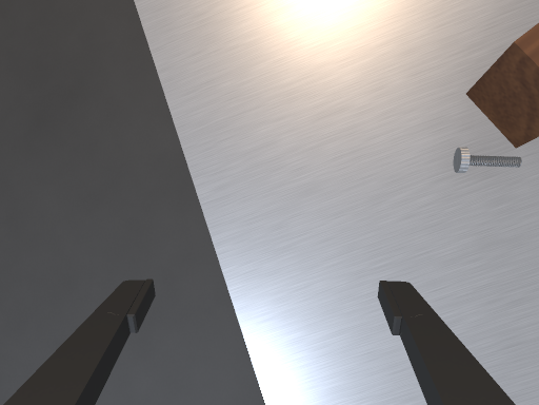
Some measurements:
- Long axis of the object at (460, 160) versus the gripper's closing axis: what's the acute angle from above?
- ~4°
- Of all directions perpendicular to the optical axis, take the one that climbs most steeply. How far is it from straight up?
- ~80°
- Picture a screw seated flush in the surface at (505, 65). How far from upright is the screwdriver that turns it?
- ~90°
